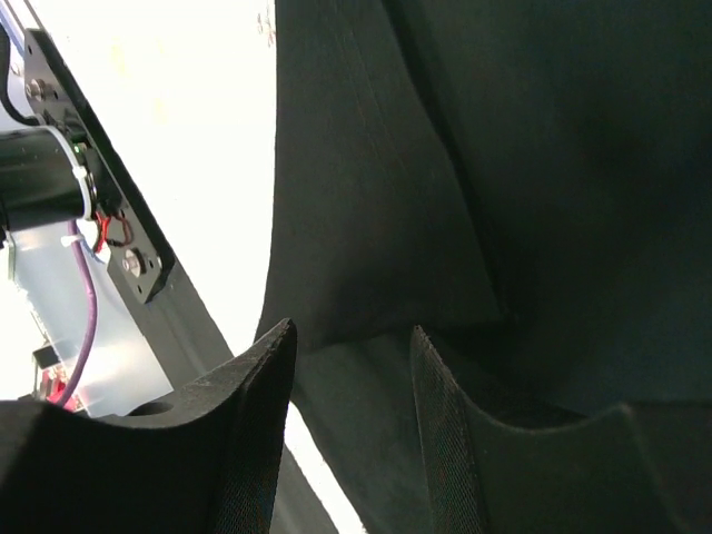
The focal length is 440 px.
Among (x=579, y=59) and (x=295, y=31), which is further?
(x=295, y=31)

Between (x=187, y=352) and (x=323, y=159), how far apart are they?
20.7 centimetres

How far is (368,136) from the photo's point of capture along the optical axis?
5.42 inches

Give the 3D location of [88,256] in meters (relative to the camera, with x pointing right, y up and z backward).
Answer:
(-0.238, 0.014, -0.385)

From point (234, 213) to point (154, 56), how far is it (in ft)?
0.29

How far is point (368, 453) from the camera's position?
198mm

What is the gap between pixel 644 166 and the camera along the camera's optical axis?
9.6 cm

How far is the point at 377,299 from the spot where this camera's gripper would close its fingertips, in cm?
1.5

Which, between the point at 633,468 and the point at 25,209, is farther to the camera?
the point at 25,209

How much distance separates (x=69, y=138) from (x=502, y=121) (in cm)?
28.5

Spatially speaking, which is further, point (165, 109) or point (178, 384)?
point (178, 384)

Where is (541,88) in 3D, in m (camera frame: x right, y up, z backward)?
(0.044, 0.044, -0.104)

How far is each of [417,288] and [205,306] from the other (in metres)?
0.16

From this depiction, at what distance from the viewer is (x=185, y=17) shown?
0.610 ft

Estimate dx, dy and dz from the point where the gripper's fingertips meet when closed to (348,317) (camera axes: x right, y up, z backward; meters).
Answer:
(-0.002, 0.001, -0.021)

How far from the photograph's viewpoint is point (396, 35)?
0.403 feet

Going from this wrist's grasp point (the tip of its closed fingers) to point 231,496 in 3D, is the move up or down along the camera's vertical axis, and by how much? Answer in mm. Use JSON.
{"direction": "down", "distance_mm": 19}

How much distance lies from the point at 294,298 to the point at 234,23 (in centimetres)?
11.1

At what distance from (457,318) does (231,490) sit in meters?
0.09

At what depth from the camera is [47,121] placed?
1.051 feet

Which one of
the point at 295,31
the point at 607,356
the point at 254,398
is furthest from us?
the point at 295,31

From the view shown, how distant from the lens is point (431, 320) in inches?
5.70

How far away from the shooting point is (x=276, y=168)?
172 millimetres

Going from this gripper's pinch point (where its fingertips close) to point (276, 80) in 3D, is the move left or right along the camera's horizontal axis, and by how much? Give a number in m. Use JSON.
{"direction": "left", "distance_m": 0.027}

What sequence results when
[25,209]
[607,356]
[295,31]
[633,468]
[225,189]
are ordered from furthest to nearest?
[25,209] > [225,189] > [295,31] > [607,356] > [633,468]

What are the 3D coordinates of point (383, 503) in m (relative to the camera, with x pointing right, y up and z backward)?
(0.013, -0.108, -0.203)

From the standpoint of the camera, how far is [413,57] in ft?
0.40
